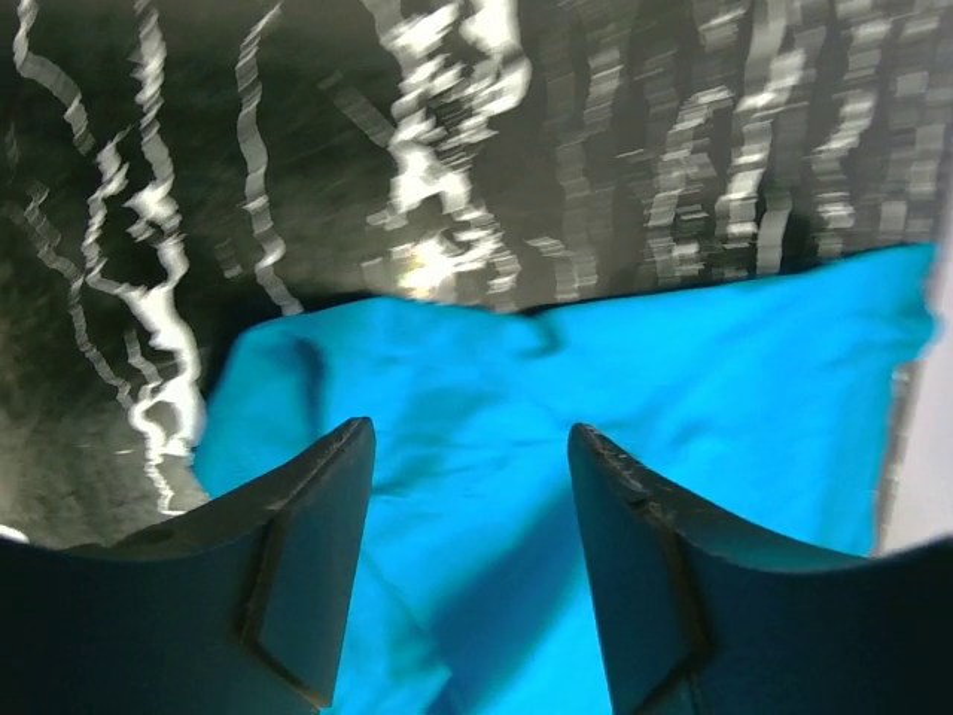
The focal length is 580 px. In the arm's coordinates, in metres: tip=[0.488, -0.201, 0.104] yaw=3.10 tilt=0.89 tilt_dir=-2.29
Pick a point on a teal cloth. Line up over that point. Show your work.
Teal cloth: pixel (749, 388)
Spot straight below the gripper: (344, 380)
Gap right in the image ≈ 0.294 m
Gap up in the image ≈ -0.048 m
Image right, in the arm's axes = (cos(yaw), sin(yaw)) = (cos(3.10), sin(3.10)) = (-0.999, 0.042)
Image up, in the arm's axes = (-sin(yaw), cos(yaw)) = (-0.042, -0.999)
Move = gap right · image right + gap up · image up = 0.294 · (-0.999, 0.042) + (-0.048) · (-0.042, -0.999) = (-0.292, 0.060) m
New position = tip + move = (0.488, -0.201) + (-0.292, 0.060) = (0.196, -0.141) m
Length of the move = √((-0.292)² + 0.060²) = 0.298 m
Lined up already (within 0.02 m)? 0.298 ≥ 0.02, so no
